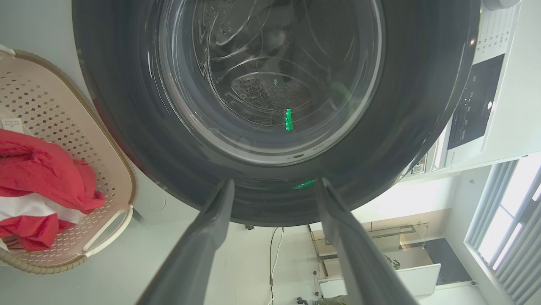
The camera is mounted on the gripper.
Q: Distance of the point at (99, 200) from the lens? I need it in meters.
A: 0.319 m
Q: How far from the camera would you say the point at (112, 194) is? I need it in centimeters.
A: 35.4 cm
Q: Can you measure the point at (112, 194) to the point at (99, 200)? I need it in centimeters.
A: 3.5 cm
